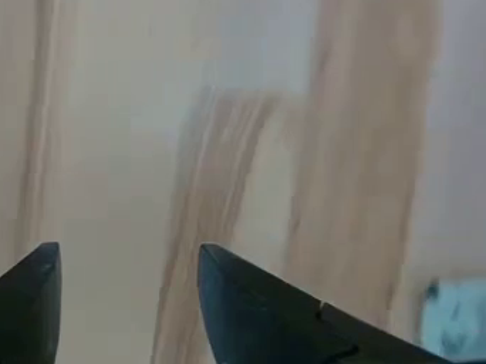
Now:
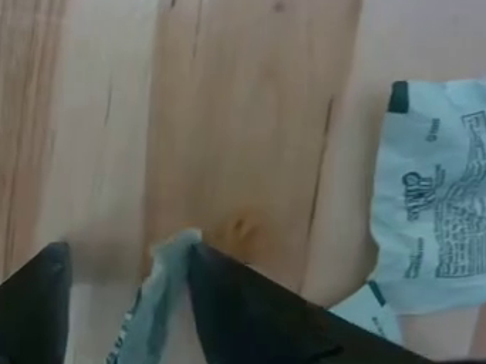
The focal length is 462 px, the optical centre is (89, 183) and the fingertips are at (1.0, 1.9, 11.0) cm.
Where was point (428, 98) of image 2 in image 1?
[451, 294]
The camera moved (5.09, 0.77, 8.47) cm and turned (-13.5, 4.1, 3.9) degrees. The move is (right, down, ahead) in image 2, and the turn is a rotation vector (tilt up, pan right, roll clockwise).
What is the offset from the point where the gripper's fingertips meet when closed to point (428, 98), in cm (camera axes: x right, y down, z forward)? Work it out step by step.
In image 1: (451, 294)
Lens distortion: small
Without the rotation = (451, 294) rotated by (13.5, -4.1, -3.9) degrees = (396, 159)
Shift in y = 159 − 98 = 61 px
Pixels from centre = 159 − 183 = -24 px
Depth = (focal length × move down − pixels from centre × move ahead) ÷ shift = (462 × 0.77 − (-24) × 8.47) ÷ 61 = (355.74 − (-203.28)) ÷ 61 = 559.02 ÷ 61 = 9.2 cm
Right of the camera = (x − centre x) × depth ÷ focal length = (428 − 89) × 9.2 ÷ 462 = 6.8 cm
Down from the camera = (y − centre y) × depth ÷ focal length = (98 − 183) × 9.2 ÷ 462 = -1.7 cm
From the fingertips = (right, down, depth) − fingertips = (6.8, -1.7, 9.2) − (1.0, 1.9, 11.0) = (5.8, -3.6, -1.8) cm
Between the fingers? no
